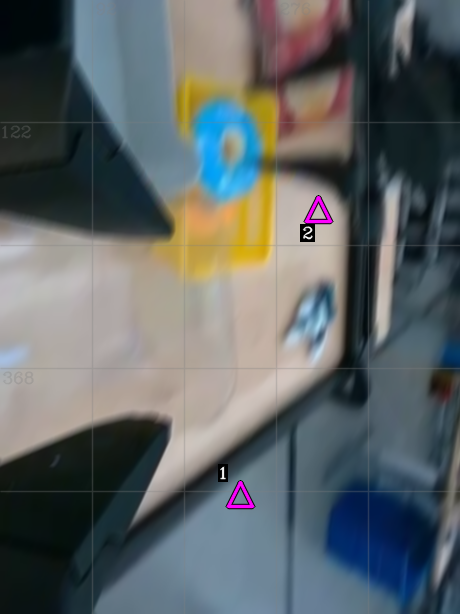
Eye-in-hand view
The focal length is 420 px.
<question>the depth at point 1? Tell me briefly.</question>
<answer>I'd say 83.0 inches.</answer>
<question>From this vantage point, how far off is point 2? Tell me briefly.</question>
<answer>About 21.7 inches from the camera.</answer>
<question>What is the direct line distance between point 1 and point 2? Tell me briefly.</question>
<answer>approx 74.4 inches</answer>
